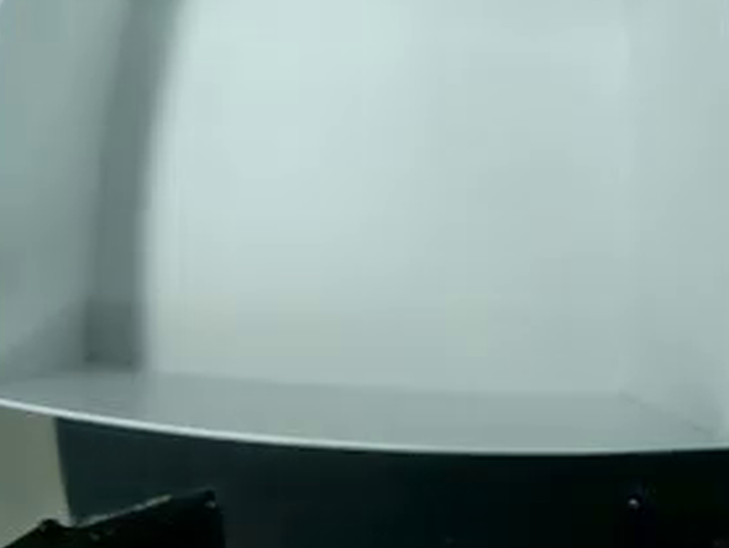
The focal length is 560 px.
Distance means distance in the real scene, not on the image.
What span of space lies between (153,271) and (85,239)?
0.192ft

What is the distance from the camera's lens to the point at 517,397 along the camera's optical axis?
0.319 meters

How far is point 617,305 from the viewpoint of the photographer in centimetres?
33.3

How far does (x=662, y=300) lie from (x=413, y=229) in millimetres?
157

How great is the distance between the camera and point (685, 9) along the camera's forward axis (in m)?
0.243

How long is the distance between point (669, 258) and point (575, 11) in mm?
193

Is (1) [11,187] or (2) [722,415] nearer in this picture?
(2) [722,415]

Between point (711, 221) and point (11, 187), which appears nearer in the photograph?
point (711, 221)

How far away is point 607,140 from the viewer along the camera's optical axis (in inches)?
13.28

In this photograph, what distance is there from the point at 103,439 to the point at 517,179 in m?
0.338

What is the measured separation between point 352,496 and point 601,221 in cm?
24.2

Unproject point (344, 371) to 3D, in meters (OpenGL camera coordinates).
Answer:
(-0.013, -0.061, -0.345)

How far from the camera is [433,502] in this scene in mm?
336

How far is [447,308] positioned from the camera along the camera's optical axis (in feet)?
1.119

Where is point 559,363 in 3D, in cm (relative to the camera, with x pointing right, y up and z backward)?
(12.4, -5.6, -33.4)

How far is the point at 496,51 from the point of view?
345mm

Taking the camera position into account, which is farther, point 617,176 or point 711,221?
point 617,176

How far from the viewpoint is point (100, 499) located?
356 millimetres

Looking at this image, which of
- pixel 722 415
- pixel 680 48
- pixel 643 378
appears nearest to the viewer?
pixel 722 415

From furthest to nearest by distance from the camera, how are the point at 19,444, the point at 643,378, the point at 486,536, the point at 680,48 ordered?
1. the point at 19,444
2. the point at 486,536
3. the point at 643,378
4. the point at 680,48

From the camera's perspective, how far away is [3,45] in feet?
0.788

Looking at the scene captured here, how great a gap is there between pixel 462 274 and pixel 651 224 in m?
0.121

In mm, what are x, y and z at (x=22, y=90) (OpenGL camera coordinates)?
(-200, 108, -265)
